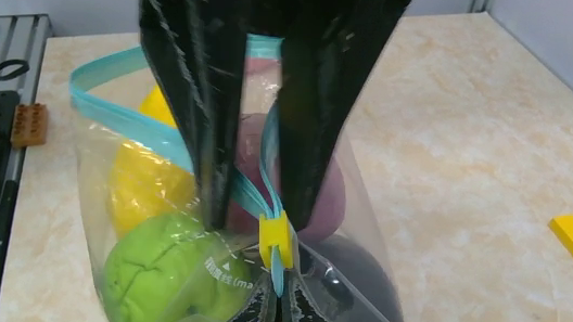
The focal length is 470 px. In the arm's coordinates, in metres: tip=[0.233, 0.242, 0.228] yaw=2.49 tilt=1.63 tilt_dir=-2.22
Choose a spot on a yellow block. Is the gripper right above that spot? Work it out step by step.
Yellow block: at (567, 227)
Where the gripper would land: (281, 283)
Offset right in the picture ≈ 0.294 m
Offset up in the picture ≈ 0.222 m
Picture right, in the arm's axes = (cos(yaw), sin(yaw)) = (cos(2.49), sin(2.49)) = (-0.795, 0.606)
Picture up, in the arm's axes = (-sin(yaw), cos(yaw)) = (-0.606, -0.795)
Move = offset right * picture right + offset up * picture up = 0.294 * (-0.795, 0.606) + 0.222 * (-0.606, -0.795) = (-0.368, 0.002) m
Goal = tip + move = (0.233, 0.242) + (-0.368, 0.002) = (-0.135, 0.244) m
Distance to move = sqrt((-0.368)^2 + 0.002^2) = 0.368 m
Lined up (within 0.02 m)? 0.368 >= 0.02, so no
